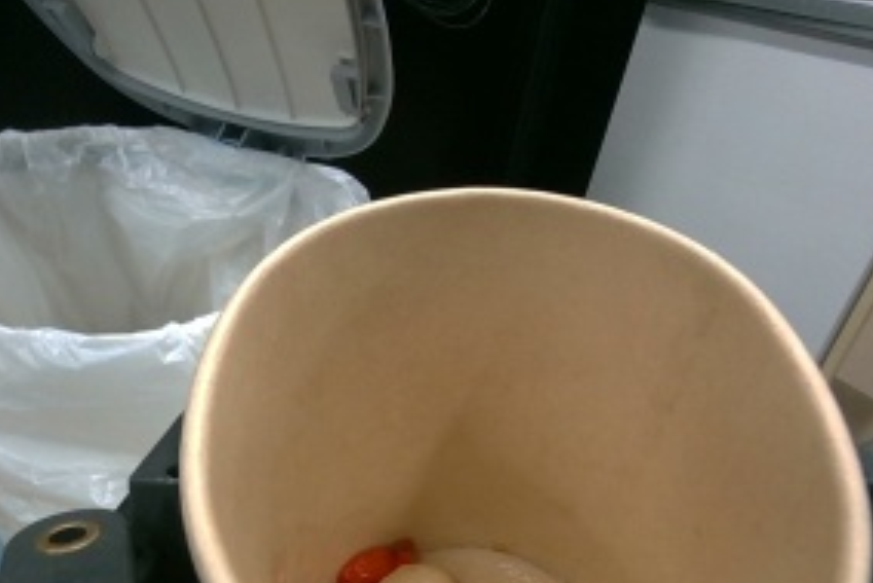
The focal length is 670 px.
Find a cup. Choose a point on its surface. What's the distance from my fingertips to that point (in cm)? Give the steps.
Where the fingertips would meet: pixel (473, 399), depth ≈ 11.2 cm
Cup: pixel (507, 454), depth ≈ 14.2 cm
Forward = object depth − fingertip depth = 14.2 − 11.2 = 3.0 cm
Right of the fingertips ≈ 1.0 cm
Down from the fingertips ≈ 1.3 cm
Total distance = √(forward² + right² + down²) = √(3.0² + 1.0² + 1.3²) = 3.4 cm
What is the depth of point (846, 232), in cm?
128.4
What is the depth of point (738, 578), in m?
0.085
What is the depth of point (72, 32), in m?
0.329
